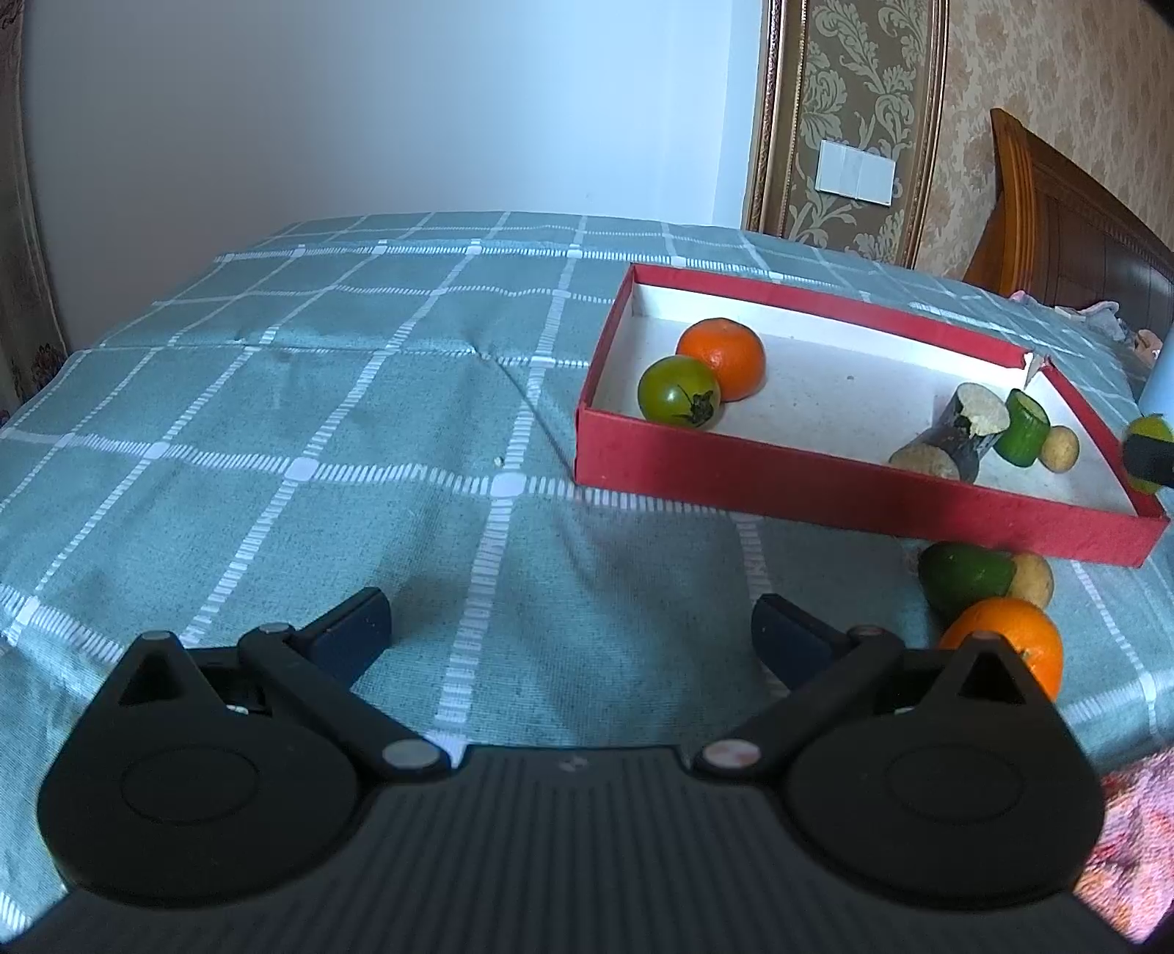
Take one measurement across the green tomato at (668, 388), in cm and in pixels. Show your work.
Real size ≈ 3.5 cm
Edges: (637, 385), (720, 395)
Size in pixels = √((720 - 637)² + (395 - 385)²) = 84 px
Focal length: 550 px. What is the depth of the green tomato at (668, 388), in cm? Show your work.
Depth = focal length × real size / size in pixels = 550 × 3.5 / 84 = 22.9 cm
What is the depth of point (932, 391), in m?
0.295
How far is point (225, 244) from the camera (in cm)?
73.1
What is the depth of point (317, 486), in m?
0.201
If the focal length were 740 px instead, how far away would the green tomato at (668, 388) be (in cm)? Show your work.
Depth = focal length × real size / size in pixels = 740 × 3.5 / 84 = 30.8 cm
